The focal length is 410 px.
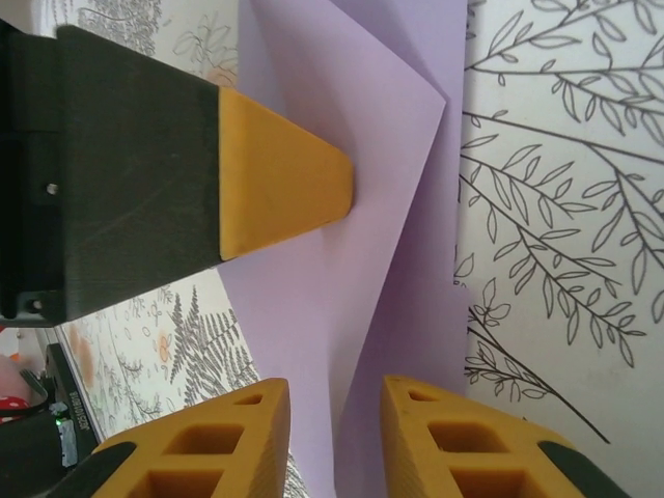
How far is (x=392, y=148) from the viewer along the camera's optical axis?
0.335 feet

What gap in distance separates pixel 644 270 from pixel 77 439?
396mm

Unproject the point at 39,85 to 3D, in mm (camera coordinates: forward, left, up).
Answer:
(83, 60, 33)

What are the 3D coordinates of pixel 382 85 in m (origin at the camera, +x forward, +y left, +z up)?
(0.103, -0.012, 0.041)

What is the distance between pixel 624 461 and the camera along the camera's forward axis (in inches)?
2.85

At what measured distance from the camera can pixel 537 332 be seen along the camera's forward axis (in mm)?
82

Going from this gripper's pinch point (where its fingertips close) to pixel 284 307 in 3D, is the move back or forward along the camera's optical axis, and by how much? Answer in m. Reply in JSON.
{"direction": "forward", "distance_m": 0.045}

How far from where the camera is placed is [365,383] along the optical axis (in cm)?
11.5

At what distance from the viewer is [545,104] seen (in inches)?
3.10

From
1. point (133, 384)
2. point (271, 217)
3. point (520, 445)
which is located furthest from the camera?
point (133, 384)

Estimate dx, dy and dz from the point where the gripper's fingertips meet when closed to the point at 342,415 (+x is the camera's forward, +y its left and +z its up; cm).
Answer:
(2.8, -0.2, -1.6)

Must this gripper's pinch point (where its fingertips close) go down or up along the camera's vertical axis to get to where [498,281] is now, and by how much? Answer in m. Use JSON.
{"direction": "up", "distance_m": 0.027}

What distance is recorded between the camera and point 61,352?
1.276ft

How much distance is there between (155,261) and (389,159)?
6.0cm

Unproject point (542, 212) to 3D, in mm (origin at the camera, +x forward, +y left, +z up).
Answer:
(80, -41, 7)

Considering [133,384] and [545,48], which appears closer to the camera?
[545,48]

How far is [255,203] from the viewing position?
0.087 m

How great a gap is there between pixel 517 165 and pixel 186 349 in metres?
0.170

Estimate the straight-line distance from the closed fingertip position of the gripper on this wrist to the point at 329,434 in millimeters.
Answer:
40

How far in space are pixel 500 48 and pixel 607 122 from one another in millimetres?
27

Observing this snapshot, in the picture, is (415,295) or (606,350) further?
(415,295)

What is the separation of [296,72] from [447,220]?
7.0 cm

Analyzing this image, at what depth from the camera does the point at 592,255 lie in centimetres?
7.4

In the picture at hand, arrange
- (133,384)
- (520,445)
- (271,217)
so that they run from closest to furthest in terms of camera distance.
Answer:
1. (520,445)
2. (271,217)
3. (133,384)

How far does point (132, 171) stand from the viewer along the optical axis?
0.268 ft

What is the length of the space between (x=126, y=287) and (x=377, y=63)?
0.080m
